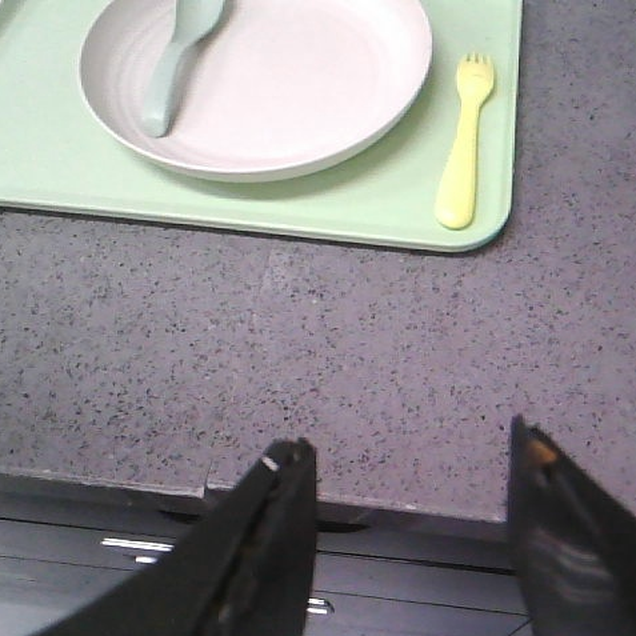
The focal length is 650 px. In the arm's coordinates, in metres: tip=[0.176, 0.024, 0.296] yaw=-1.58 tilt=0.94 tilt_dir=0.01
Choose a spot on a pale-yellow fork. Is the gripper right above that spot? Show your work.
Pale-yellow fork: pixel (466, 140)
Spot straight below the gripper: (424, 630)
Offset right in the image ≈ 0.035 m
Offset up in the image ≈ 0.272 m
Image right, in the arm's axes = (cos(yaw), sin(yaw)) = (cos(-1.58), sin(-1.58)) = (-0.009, -1.000)
Image up, in the arm's axes = (-sin(yaw), cos(yaw)) = (1.000, -0.009)
Move = offset right × image right + offset up × image up = 0.035 × (-0.009, -1.000) + 0.272 × (1.000, -0.009) = (0.272, -0.037) m
New position = tip + move = (0.176, 0.024) + (0.272, -0.037) = (0.448, -0.013) m
Distance to move = √(0.272² + (-0.037)²) = 0.275 m
Lined up (within 0.02 m)? 0.275 ≥ 0.02, so no
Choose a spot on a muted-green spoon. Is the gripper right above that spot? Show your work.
Muted-green spoon: pixel (178, 60)
Spot straight below the gripper: (424, 630)
Offset right in the image ≈ -0.152 m
Offset up in the image ≈ 0.343 m
Image right, in the arm's axes = (cos(yaw), sin(yaw)) = (cos(-1.58), sin(-1.58)) = (-0.009, -1.000)
Image up, in the arm's axes = (-sin(yaw), cos(yaw)) = (1.000, -0.009)
Move = offset right × image right + offset up × image up = -0.152 × (-0.009, -1.000) + 0.343 × (1.000, -0.009) = (0.344, 0.149) m
New position = tip + move = (0.176, 0.024) + (0.344, 0.149) = (0.520, 0.173) m
Distance to move = √(0.344² + 0.149²) = 0.375 m
Lined up (within 0.02 m)? 0.375 ≥ 0.02, so no
